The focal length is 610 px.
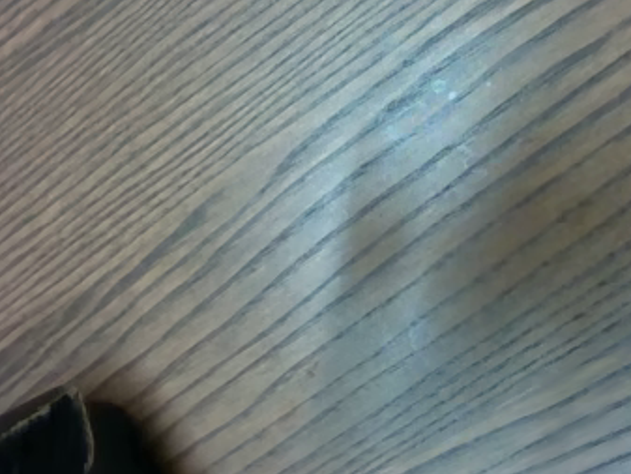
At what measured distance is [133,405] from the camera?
0.251 meters

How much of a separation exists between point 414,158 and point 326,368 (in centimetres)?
8.3

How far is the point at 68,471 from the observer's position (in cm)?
9.7

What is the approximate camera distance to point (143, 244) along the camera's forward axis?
238mm

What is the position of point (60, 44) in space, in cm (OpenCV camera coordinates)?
(-9.5, -7.3, 23.4)

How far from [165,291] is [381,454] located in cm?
10.0

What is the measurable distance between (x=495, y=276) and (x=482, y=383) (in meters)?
0.038

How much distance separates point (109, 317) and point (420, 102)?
145 mm

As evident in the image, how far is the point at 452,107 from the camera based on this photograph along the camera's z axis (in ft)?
0.650

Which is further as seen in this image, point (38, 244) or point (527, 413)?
point (38, 244)

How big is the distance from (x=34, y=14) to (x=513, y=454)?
0.239 meters

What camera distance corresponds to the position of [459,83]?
0.196m

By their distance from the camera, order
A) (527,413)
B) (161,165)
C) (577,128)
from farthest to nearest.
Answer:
(161,165)
(527,413)
(577,128)

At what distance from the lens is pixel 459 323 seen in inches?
8.25

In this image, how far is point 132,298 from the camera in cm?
24.3

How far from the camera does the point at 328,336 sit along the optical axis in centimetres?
22.3

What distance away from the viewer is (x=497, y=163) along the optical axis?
0.647 ft

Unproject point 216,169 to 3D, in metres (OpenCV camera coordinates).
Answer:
(-0.035, -0.025, 0.225)

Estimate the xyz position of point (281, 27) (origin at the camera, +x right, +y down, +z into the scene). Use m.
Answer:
(-0.011, -0.073, 0.210)

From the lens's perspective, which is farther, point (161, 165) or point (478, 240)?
point (161, 165)

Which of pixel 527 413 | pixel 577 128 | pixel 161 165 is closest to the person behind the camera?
pixel 577 128

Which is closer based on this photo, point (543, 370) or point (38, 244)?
point (543, 370)

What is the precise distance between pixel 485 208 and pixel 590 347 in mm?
59
